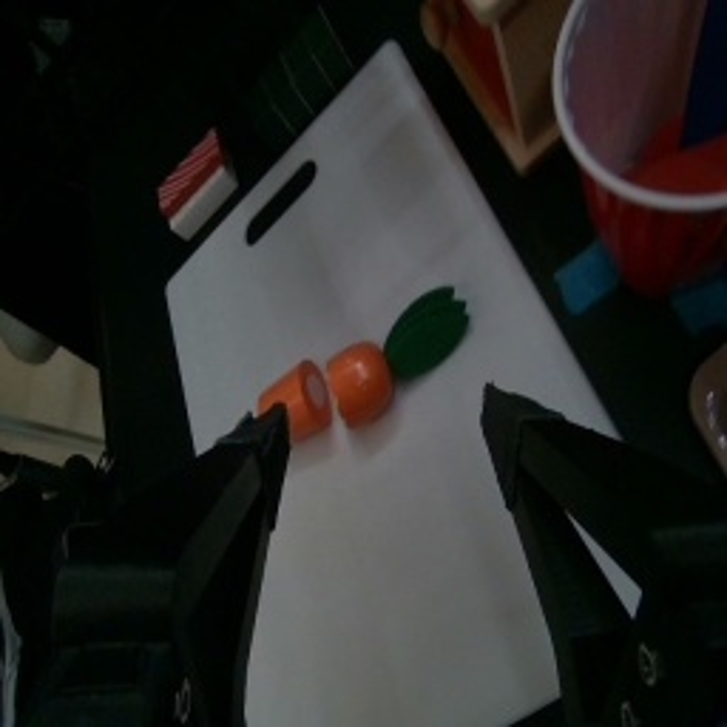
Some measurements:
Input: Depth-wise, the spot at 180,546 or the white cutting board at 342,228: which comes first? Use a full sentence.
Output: In the depth comparison of the spot at 180,546 and the white cutting board at 342,228, the closer one is the spot at 180,546.
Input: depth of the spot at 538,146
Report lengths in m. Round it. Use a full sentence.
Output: The range from the camera to the spot at 538,146 is 0.28 meters.
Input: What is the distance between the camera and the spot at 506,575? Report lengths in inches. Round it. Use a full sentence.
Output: In this image, the depth of the spot at 506,575 is roughly 10 inches.
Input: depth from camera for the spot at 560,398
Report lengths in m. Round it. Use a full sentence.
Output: Relative to the camera, the spot at 560,398 sits at a depth of 0.25 meters.
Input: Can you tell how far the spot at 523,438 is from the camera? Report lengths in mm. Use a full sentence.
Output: Looking through the camera, the spot at 523,438 is about 116 millimeters away.
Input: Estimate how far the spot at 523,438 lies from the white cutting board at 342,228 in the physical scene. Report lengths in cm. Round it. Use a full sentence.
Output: The white cutting board at 342,228 and the spot at 523,438 are 26 centimeters apart.
